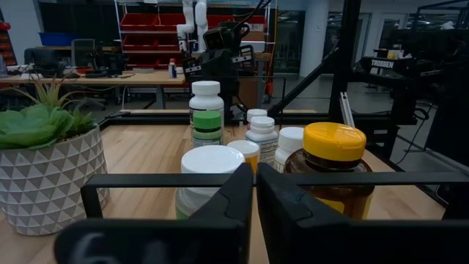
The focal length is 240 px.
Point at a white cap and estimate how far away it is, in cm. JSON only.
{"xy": [206, 87], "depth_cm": 42.1}
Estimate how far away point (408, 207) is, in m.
0.39
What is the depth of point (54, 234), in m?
0.32
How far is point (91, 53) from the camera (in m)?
3.04
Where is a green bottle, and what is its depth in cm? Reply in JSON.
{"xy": [207, 132], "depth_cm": 35.5}
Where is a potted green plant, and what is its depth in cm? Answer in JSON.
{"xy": [51, 145], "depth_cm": 28.7}
